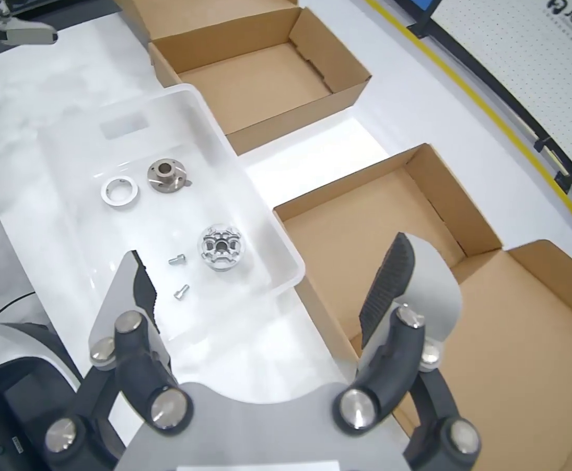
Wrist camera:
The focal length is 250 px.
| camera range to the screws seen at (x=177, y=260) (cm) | 33.7 |
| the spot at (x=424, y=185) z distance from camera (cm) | 46.3 |
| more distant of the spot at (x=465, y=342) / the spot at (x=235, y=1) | spot at (x=235, y=1) |
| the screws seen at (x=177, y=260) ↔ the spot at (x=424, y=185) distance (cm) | 43.9 |
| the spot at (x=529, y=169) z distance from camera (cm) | 123.7 |
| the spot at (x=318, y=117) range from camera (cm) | 44.9 |
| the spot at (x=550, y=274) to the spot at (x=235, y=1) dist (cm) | 68.8 |
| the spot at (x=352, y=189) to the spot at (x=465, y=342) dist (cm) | 26.2 |
